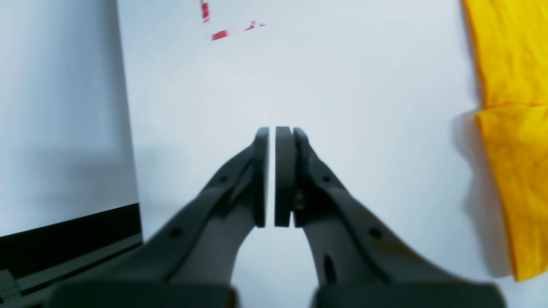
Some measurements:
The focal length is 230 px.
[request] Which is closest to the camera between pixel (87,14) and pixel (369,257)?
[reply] Pixel (369,257)
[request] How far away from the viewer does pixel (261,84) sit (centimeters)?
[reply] 26.7 cm
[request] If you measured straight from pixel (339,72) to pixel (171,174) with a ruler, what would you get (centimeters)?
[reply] 25.6 cm
